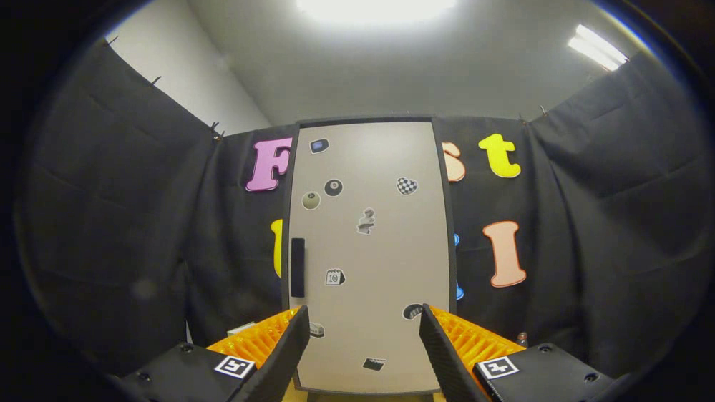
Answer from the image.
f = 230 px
(1) Please tell me the depth of the shoe cabinet @ column 369, row 257 as seen from the camera.
Solution: I'd estimate 46.6 cm.
(2) Any idea how far the dark vertical handle @ column 298, row 267 is from the shoe cabinet @ column 369, row 257?
Solution: Straight line: 15.4 cm.
(3) What margin of depth does the point at column 453, row 79 have over the point at column 350, row 287?
Solution: It's 128.2 cm deeper.
(4) How far off is the point at column 394, row 152 from the point at column 453, row 79?
Solution: Roughly 183.0 cm.
(5) between the point at column 215, row 71 and the dark vertical handle @ column 298, row 267 which is further from camera
Solution: The point at column 215, row 71 is farther.
